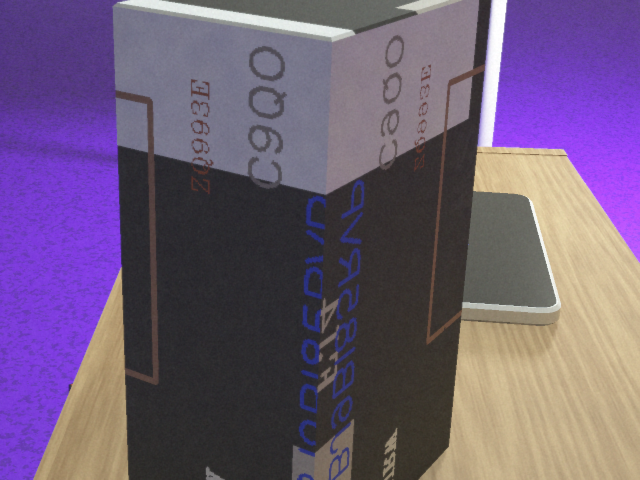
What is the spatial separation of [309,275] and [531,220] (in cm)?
29.8

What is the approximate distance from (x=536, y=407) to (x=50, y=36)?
247.3 cm

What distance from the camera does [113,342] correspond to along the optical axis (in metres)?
0.420

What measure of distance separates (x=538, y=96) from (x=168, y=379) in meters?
2.115

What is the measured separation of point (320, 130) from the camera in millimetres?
243

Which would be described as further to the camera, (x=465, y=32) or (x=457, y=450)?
(x=457, y=450)

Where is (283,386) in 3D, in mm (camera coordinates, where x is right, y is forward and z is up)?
(-9, 272, -36)

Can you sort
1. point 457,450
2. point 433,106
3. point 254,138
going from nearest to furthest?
1. point 254,138
2. point 433,106
3. point 457,450

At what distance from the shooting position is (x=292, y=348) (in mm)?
266

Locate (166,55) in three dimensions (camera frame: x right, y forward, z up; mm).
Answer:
(-36, 259, 43)

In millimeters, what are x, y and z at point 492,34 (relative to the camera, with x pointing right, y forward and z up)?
(261, 1671, 311)

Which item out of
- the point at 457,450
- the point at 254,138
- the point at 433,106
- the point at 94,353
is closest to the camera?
the point at 254,138

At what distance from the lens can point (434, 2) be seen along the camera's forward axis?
279mm

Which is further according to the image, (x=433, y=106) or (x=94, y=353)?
(x=94, y=353)

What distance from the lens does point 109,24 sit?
2843 mm

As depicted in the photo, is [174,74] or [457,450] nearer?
[174,74]

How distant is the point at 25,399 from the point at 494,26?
925 millimetres

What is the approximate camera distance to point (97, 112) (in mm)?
2082

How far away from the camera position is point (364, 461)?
30.2cm

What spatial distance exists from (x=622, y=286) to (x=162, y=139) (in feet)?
0.925

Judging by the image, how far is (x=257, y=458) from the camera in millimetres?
284

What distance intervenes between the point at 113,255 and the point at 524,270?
104.2 cm

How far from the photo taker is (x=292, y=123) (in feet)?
0.808
